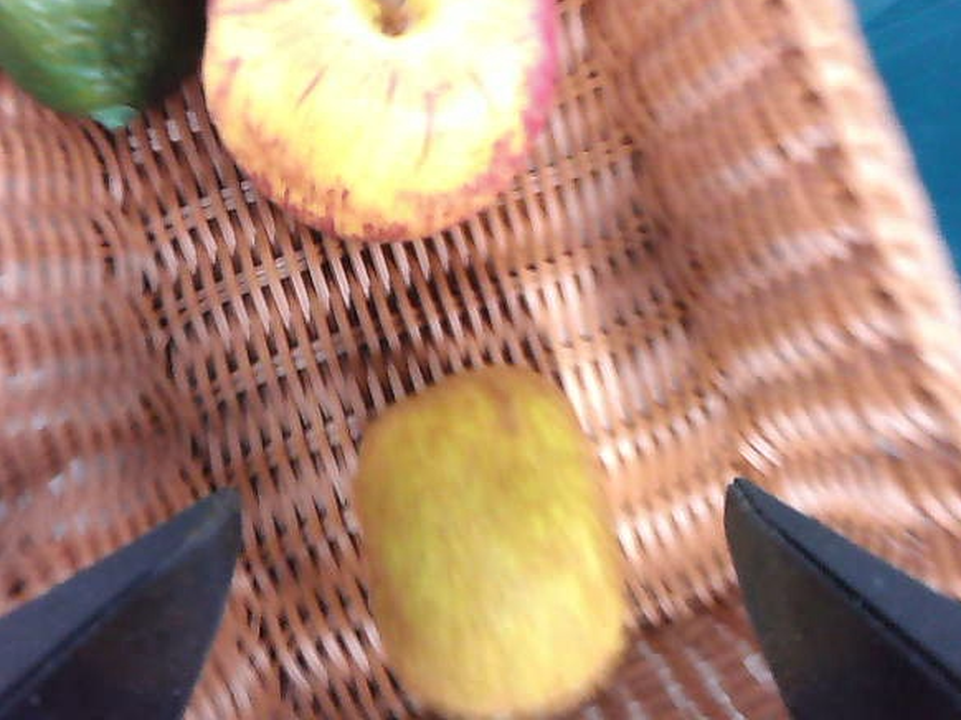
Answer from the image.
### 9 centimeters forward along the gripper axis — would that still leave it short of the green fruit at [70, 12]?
No

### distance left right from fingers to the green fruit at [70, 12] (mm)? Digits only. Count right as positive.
-83

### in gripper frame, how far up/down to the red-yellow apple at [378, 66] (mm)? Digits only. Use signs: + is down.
-67

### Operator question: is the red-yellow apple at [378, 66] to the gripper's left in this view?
Yes

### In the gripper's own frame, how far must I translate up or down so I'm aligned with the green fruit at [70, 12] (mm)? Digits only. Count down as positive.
-77

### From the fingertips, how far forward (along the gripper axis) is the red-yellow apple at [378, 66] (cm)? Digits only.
3.0

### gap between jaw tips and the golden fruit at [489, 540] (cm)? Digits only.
1.7

